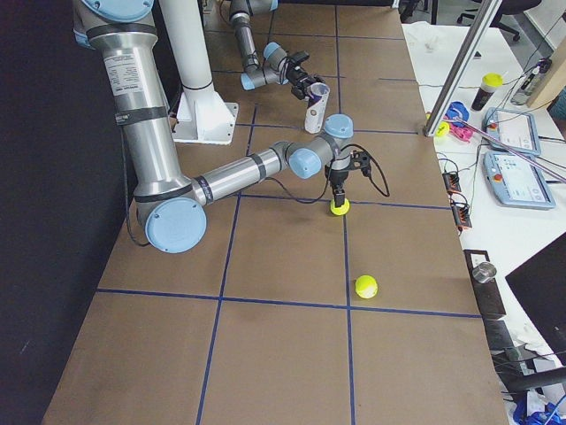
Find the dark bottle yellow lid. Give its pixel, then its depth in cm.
(490, 81), 156.2 cm
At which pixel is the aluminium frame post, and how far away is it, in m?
(486, 15), 1.016 m
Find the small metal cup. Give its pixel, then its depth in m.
(483, 272), 1.083 m
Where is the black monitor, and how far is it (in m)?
(538, 285), 0.894 m
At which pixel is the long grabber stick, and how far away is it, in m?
(522, 155), 1.473 m
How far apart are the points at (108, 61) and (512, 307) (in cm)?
134.7
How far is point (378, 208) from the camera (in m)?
1.22
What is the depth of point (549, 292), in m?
0.86
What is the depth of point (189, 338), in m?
0.96
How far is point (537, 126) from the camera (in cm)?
161.4
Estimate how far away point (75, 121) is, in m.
0.98
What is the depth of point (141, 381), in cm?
89.4
